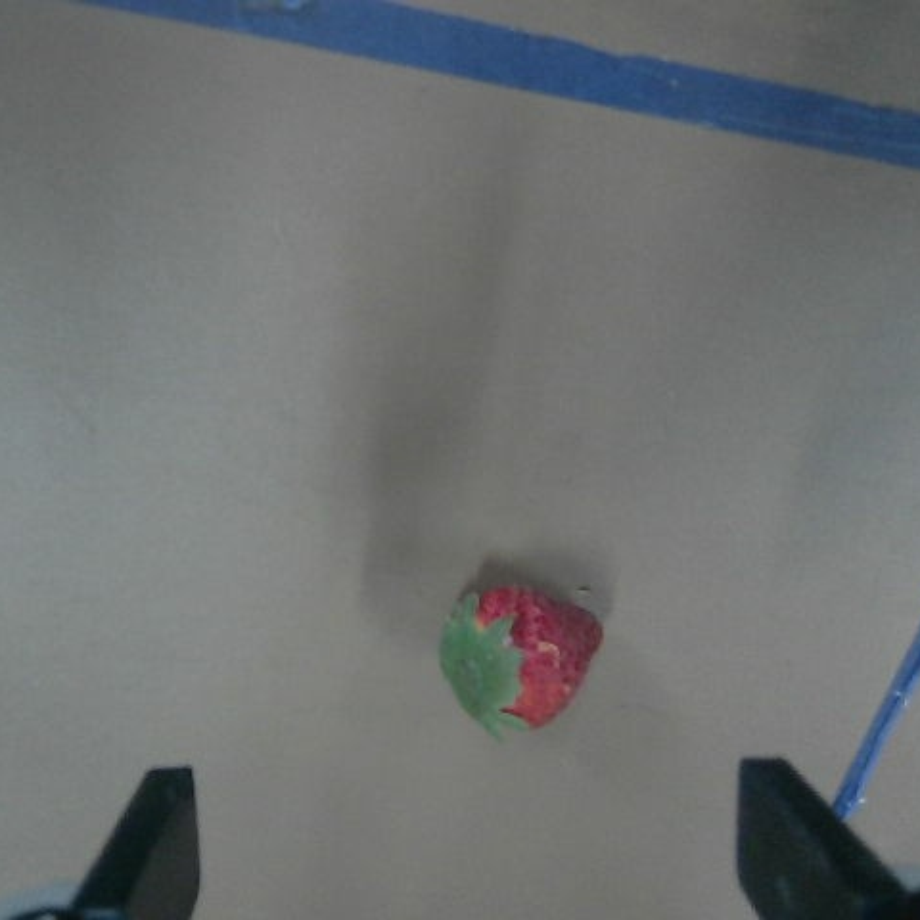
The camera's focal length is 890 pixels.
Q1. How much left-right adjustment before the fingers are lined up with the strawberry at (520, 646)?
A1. 1.4 cm right

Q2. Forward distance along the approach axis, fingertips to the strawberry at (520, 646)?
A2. roughly 2.6 cm

